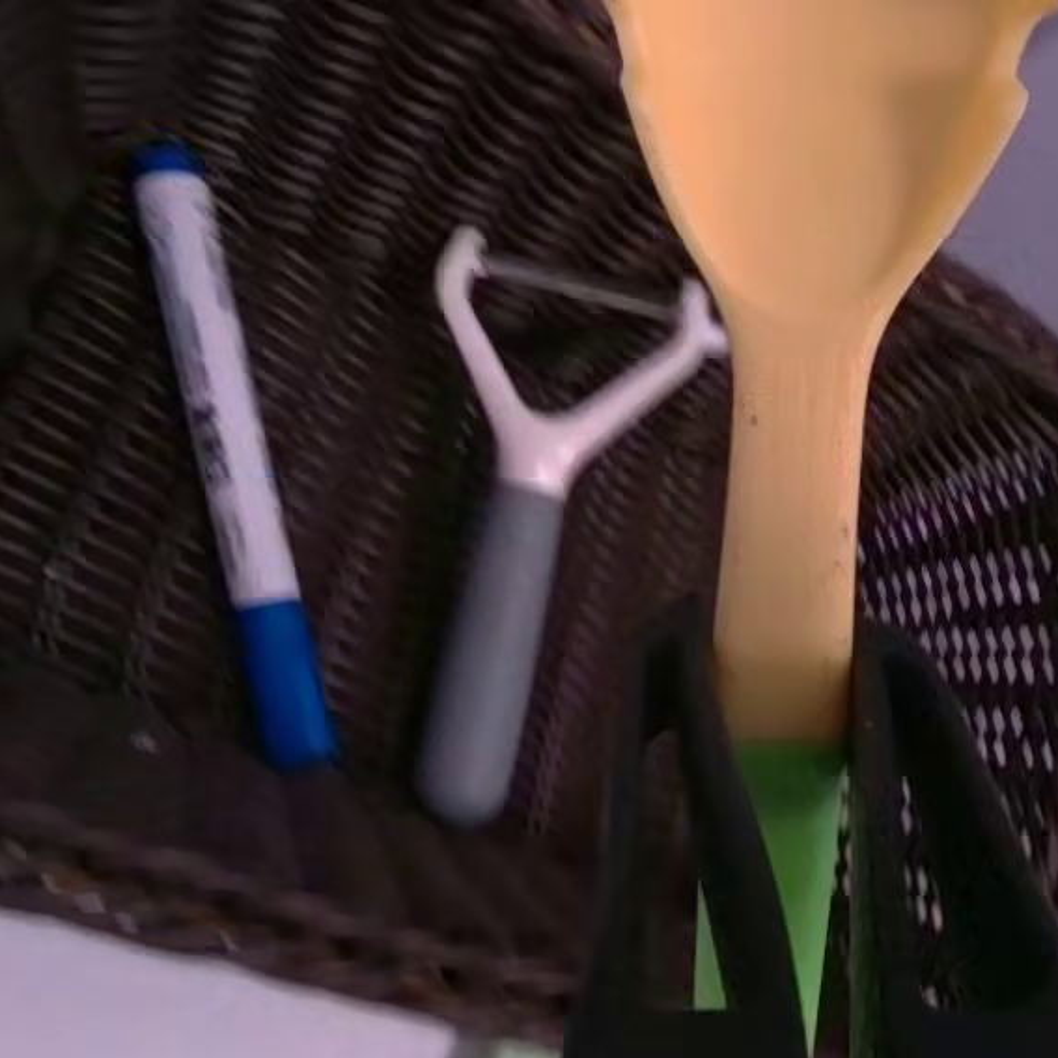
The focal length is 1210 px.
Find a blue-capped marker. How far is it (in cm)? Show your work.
Position in the image: (230, 431)
Edges: (161, 147), (307, 767)
Apparent size = √((307 − 161)² + (767 − 147)²) = 637 px
Physical size ≈ 15.1 cm
Distance from the camera = focal length × physical size ÷ apparent size = 1210 × 15.1 ÷ 637 = 28.7 cm
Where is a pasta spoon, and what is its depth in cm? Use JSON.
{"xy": [797, 431], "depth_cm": 11.5}
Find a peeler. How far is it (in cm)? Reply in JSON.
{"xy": [504, 577], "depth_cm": 30.0}
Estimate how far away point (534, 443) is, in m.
0.29
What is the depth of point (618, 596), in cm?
35.2
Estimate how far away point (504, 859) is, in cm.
30.4
